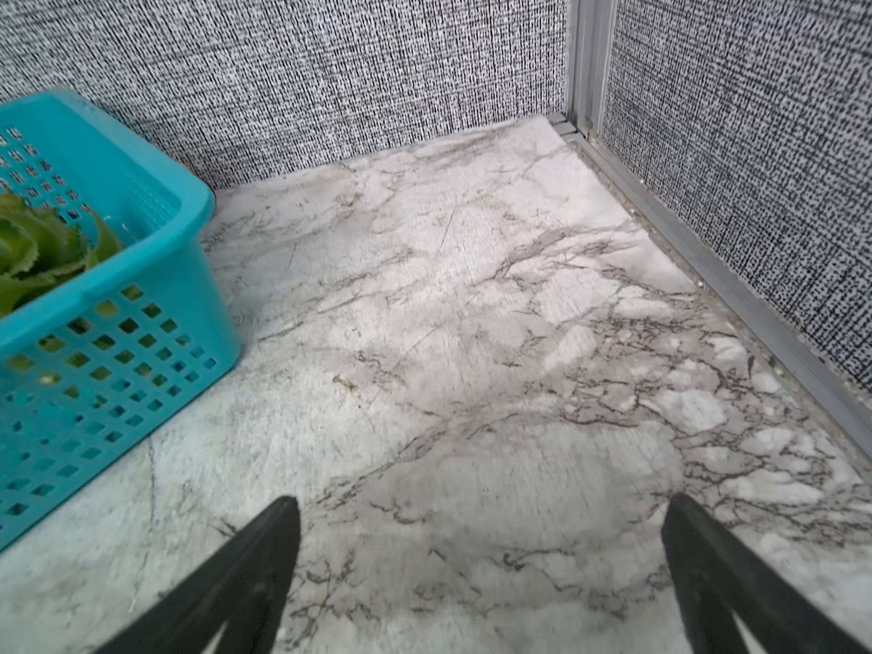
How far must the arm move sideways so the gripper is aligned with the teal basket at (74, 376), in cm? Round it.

left by 19 cm

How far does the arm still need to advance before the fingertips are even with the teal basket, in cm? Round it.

8 cm

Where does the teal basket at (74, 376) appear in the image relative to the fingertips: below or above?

above

